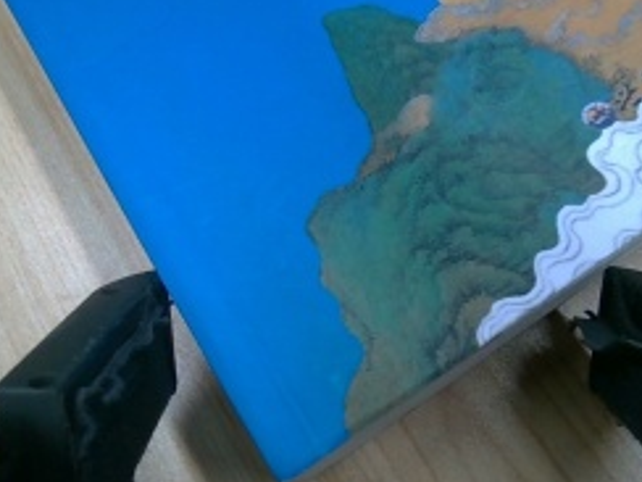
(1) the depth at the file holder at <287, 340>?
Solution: No file holder in view, so I can't say.
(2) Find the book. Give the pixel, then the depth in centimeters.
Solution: <303, 140>, 8.7 centimetres
